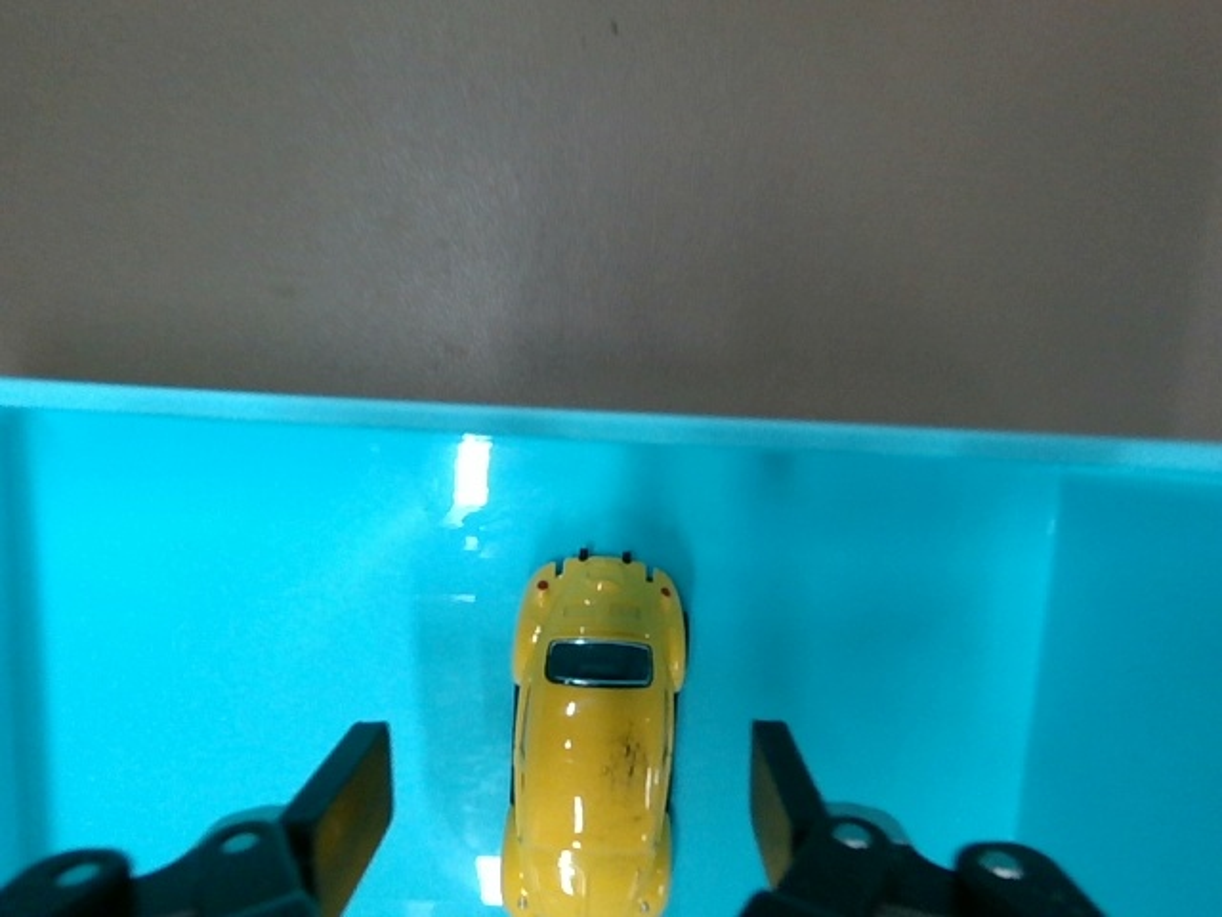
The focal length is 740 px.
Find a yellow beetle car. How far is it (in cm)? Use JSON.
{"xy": [594, 755], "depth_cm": 16.1}
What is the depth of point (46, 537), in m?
0.20
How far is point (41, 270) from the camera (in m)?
0.20
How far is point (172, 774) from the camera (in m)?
0.21
